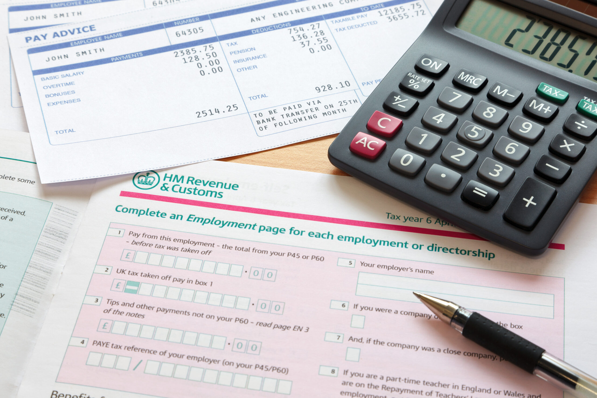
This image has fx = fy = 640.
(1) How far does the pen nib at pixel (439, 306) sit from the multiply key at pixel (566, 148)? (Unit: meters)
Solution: 0.091 m.
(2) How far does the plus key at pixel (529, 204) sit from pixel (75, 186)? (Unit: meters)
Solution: 0.203 m.
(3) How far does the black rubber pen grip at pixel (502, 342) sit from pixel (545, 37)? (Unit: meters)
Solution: 0.155 m.
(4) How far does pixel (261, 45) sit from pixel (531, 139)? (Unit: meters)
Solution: 0.149 m.
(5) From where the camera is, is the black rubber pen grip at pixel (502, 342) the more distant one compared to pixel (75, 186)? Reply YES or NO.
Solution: NO.
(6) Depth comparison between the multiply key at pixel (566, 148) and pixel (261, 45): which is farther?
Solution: Pixel (261, 45).
